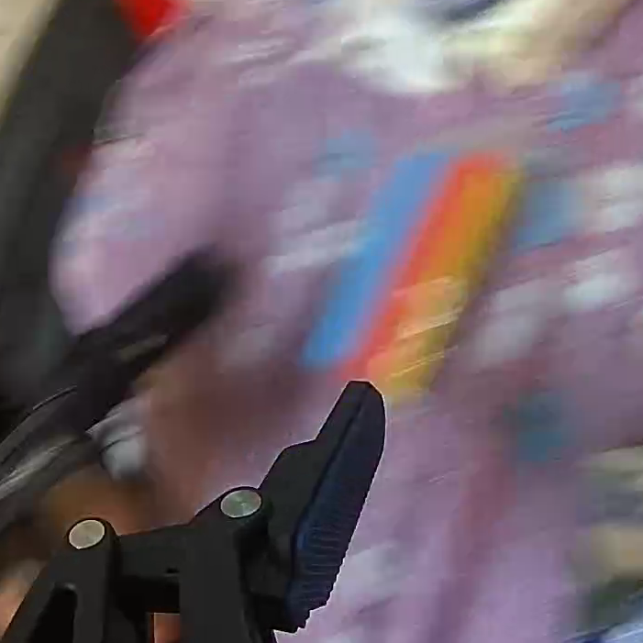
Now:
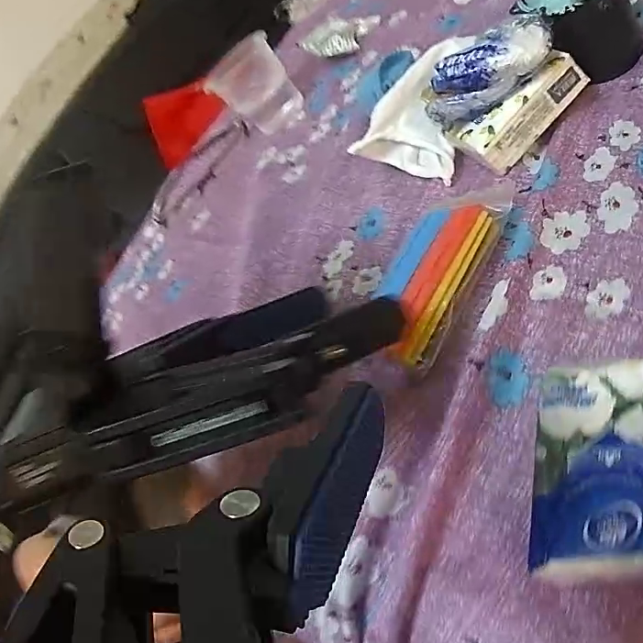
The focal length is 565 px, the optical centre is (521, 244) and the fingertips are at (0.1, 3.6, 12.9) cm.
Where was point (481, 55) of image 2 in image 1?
out of view
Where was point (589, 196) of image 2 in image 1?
out of view
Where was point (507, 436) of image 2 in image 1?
[539, 514]
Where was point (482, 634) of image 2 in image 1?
out of view
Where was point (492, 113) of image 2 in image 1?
[509, 5]
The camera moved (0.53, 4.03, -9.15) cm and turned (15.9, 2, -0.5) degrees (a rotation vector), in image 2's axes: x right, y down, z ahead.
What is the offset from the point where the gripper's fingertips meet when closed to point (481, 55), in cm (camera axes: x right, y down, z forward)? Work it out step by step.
Same point in image 1: out of view, so can't triangulate
Depth ≈ 27.9 cm
Right of the camera ≈ -2.1 cm
Down from the camera ≈ -9.7 cm
From the fingertips = (right, down, depth) - fingertips = (-2.1, -9.7, 27.9) - (0.1, 3.6, 12.9) = (-2.2, -13.3, 15.0) cm
Would closing now pinch that exact spot? no
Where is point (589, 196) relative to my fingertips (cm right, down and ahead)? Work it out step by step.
Same point in image 1: out of view, so can't triangulate
Depth ≈ 27.5 cm
Right of the camera = (x - centre x) × depth / focal length = (589 - 521) × 27.5 / 565 = 3.3 cm
Down from the camera = (y - centre y) × depth / focal length = (196 - 244) × 27.5 / 565 = -2.3 cm
From the fingertips = (right, down, depth) - fingertips = (3.3, -2.3, 27.5) - (0.1, 3.6, 12.9) = (3.2, -5.9, 14.6) cm
Would closing now pinch that exact spot? no
